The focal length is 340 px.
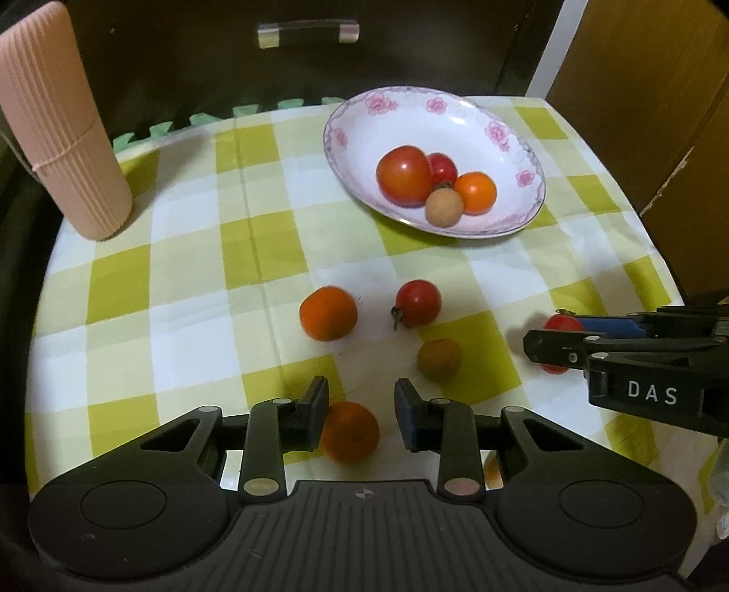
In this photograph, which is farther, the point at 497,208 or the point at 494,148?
the point at 494,148

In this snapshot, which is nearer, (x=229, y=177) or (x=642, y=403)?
(x=642, y=403)

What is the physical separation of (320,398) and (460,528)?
8.6cm

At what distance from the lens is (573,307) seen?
23.3cm

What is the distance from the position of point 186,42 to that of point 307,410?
1.062 ft

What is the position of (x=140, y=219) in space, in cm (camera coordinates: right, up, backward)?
(-17.8, 7.1, -22.3)

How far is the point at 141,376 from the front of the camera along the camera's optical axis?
0.571ft

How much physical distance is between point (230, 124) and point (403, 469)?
1.056ft

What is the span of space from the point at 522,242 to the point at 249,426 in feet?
0.811

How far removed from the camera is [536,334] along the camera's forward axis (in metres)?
0.164

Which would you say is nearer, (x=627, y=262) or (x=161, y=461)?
(x=161, y=461)

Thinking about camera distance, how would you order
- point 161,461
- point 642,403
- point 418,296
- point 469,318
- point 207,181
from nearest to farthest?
point 161,461 < point 642,403 < point 418,296 < point 469,318 < point 207,181

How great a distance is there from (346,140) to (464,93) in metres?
0.196

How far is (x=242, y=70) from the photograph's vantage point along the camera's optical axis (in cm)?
25.4

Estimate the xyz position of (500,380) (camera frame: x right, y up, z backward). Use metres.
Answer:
(0.088, -0.047, -0.203)

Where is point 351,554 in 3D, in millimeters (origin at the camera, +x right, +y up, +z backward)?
(-2, -39, -44)

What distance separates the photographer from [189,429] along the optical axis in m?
0.085

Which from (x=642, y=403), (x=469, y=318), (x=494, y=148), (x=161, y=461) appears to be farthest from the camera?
(x=494, y=148)

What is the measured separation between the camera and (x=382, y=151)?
267 mm

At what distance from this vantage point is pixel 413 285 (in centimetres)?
20.2

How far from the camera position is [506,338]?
217 millimetres

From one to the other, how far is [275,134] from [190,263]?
147mm

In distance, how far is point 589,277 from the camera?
0.810ft
